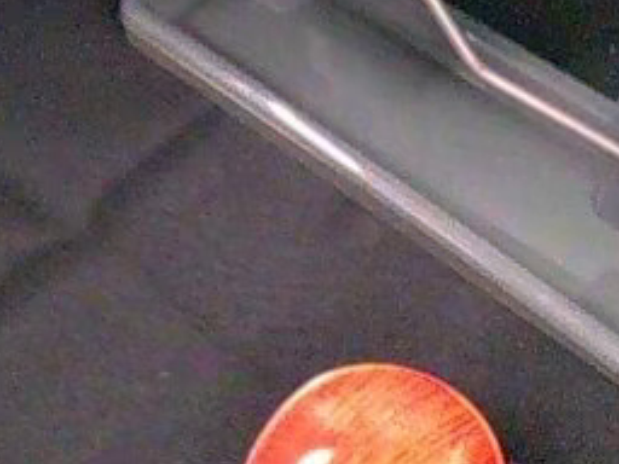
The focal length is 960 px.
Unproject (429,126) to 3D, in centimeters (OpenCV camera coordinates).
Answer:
(3.5, -3.0, 28.5)

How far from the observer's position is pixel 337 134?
286mm

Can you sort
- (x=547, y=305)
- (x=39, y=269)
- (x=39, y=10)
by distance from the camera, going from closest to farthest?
(x=547, y=305), (x=39, y=269), (x=39, y=10)

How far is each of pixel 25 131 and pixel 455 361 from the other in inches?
6.11

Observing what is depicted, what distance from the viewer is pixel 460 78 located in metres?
0.29

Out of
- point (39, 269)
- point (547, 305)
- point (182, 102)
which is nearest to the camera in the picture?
point (547, 305)

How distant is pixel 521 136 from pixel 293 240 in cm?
7.2

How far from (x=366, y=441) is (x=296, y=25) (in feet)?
0.47

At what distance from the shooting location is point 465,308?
0.860 ft

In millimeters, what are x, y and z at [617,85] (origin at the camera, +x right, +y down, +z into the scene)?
(95, -45, 303)

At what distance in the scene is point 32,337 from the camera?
0.879 feet

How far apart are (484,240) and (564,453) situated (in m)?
0.06

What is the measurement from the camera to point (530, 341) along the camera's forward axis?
10.04 inches

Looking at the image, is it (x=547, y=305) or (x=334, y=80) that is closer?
(x=547, y=305)

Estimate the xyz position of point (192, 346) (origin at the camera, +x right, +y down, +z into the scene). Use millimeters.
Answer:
(-33, 32, 263)

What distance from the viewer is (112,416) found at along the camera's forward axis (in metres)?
0.25

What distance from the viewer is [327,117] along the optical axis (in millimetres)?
290

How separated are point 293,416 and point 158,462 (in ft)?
0.15

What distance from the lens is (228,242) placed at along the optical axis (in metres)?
0.28

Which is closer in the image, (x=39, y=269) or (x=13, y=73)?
(x=39, y=269)

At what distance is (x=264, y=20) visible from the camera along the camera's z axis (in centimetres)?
31.1
